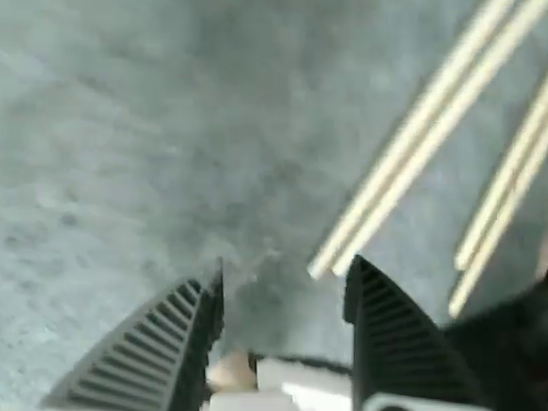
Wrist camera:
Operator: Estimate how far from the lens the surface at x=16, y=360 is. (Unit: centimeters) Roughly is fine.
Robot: I'd estimate 24 centimeters.
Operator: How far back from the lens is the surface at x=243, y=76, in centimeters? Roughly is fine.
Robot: It's about 17 centimeters away.
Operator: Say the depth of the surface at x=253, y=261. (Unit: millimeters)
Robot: That's 210 millimeters.
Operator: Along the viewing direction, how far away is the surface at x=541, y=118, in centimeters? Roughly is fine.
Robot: Somewhere near 18 centimeters.
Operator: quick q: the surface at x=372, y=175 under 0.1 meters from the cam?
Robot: no
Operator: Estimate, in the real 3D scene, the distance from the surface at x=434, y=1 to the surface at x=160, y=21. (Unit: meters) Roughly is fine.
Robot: Best guess: 0.10 meters.
